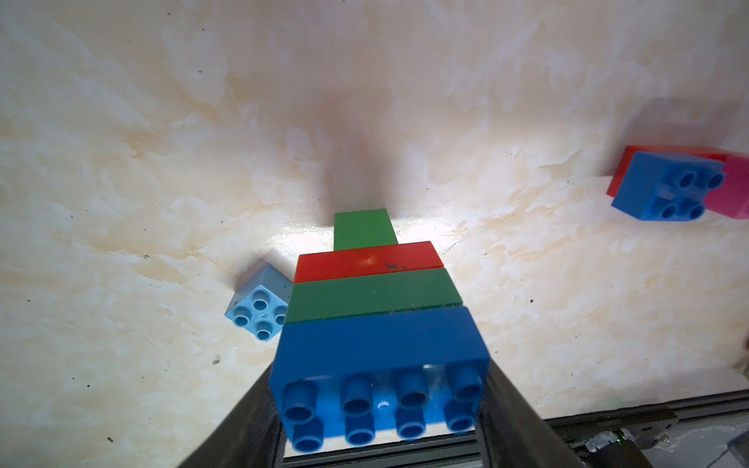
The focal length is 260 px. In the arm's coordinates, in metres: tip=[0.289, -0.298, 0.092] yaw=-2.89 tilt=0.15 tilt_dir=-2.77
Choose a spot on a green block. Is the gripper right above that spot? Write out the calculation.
Green block: pixel (402, 291)
Going straight down, the gripper lands at: (376, 375)
Gap right in the image ≈ 0.012 m
Gap up in the image ≈ 0.024 m
Image right, in the arm's axes = (cos(yaw), sin(yaw)) = (cos(-2.89), sin(-2.89)) = (-0.969, -0.249)
Image up, in the arm's axes = (-sin(yaw), cos(yaw)) = (0.249, -0.969)
Move = gap right * image right + gap up * image up = 0.012 * (-0.969, -0.249) + 0.024 * (0.249, -0.969) = (-0.006, -0.026) m
Goal = tip + move = (0.289, -0.298) + (-0.006, -0.026) = (0.283, -0.324) m
Distance to move = sqrt((-0.006)^2 + (-0.026)^2) = 0.027 m
Lined up (within 0.02 m)? 0.027 >= 0.02, so no
